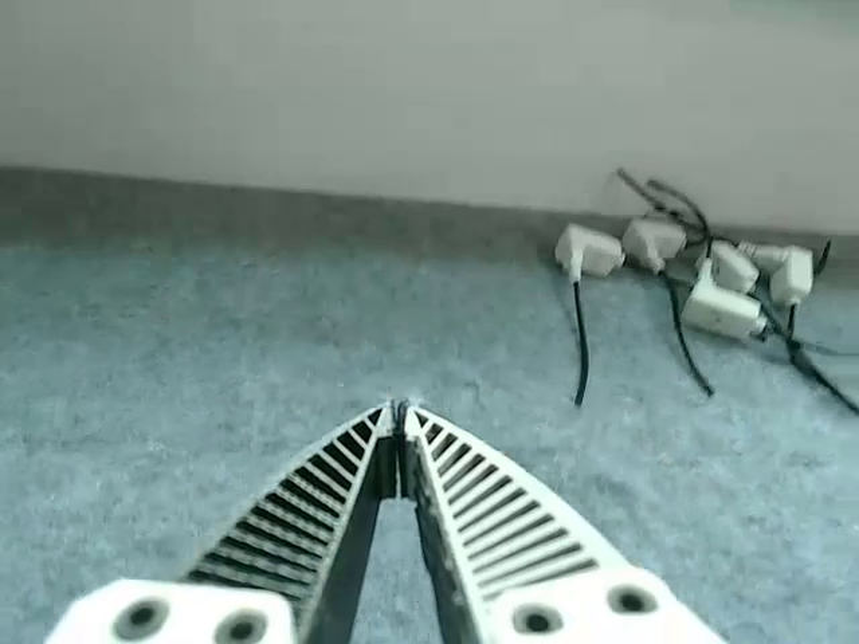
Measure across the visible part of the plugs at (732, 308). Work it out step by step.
True size: about 5.9 cm
Endpoints: (691, 289), (764, 323)
Size in pixels = sqrt((764 - 691)^2 + (323 - 289)^2) = 81 px
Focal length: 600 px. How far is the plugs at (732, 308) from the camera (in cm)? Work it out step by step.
Depth = focal length * true size / size in pixels = 600 * 5.9 / 81 = 43.7 cm
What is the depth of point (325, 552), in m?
0.088
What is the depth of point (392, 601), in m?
0.275
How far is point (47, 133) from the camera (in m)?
0.502
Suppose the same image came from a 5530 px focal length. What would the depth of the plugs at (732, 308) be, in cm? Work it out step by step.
Depth = focal length * true size / size in pixels = 5530 * 5.9 / 81 = 402.8 cm
